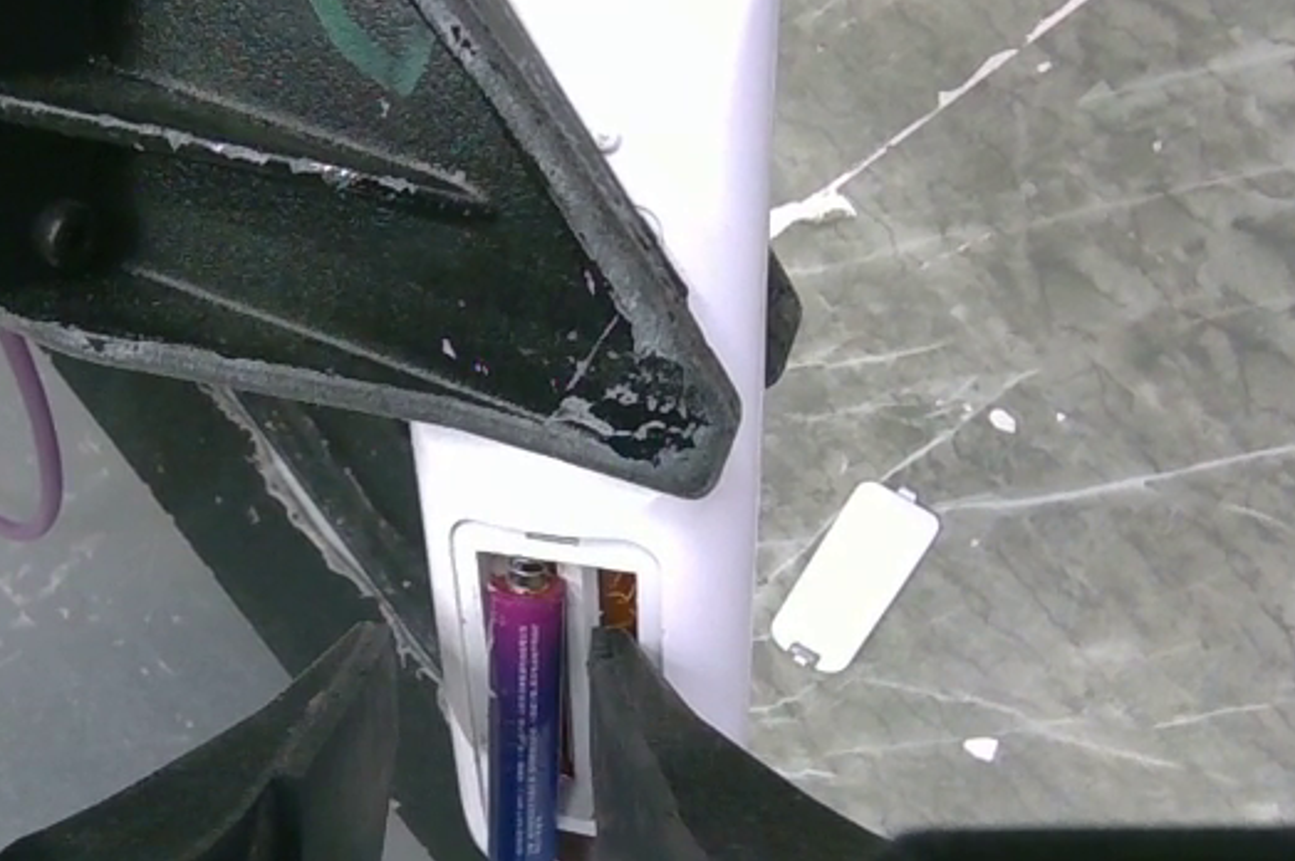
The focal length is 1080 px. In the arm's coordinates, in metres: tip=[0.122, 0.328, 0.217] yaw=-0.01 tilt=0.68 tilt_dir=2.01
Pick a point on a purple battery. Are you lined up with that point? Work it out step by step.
Purple battery: at (528, 607)
Going straight down, the gripper lands at: (488, 639)
Offset right in the picture ~ 0.008 m
Offset up in the picture ~ 0.008 m
Picture right, in the arm's axes = (cos(yaw), sin(yaw)) = (cos(-0.01), sin(-0.01)) = (1.000, -0.010)
Picture up, in the arm's axes = (-sin(yaw), cos(yaw)) = (0.010, 1.000)
Move = offset right * picture right + offset up * picture up = 0.008 * (1.000, -0.010) + 0.008 * (0.010, 1.000) = (0.008, 0.008) m
Goal = tip + move = (0.122, 0.328) + (0.008, 0.008) = (0.130, 0.336) m
Length of the move = sqrt(0.008**2 + 0.008**2) = 0.011 m
Lined up (within 0.02 m)? 0.011 < 0.02, so yes
